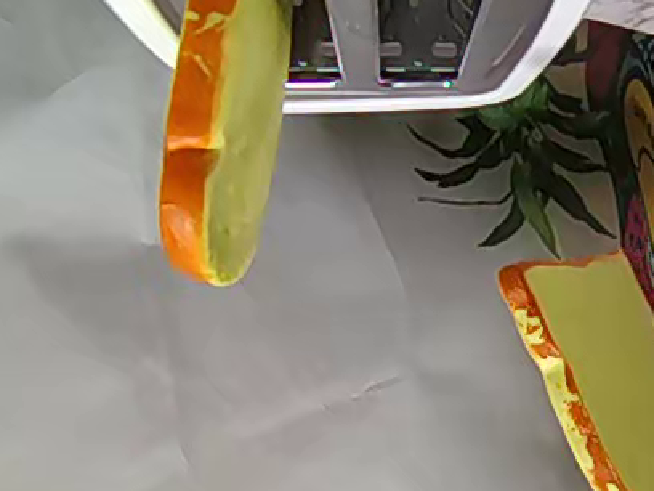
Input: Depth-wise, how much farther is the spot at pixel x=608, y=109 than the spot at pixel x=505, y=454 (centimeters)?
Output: 23.8 cm
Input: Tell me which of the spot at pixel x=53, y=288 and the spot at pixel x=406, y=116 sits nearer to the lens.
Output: the spot at pixel x=53, y=288
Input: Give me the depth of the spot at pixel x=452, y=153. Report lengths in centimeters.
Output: 108.5 cm
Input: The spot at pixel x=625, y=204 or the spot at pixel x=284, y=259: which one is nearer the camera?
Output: the spot at pixel x=284, y=259
